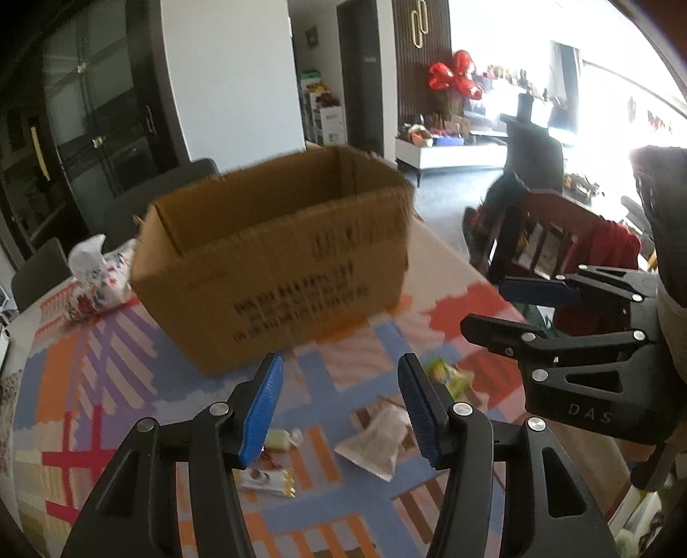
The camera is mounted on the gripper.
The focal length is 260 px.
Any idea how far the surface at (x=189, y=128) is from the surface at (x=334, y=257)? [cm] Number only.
126.1
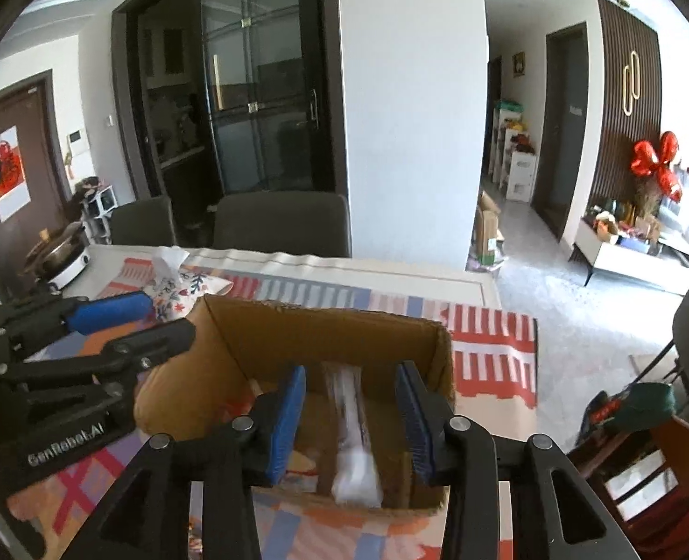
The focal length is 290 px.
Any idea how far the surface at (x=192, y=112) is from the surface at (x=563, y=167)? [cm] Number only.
390.6
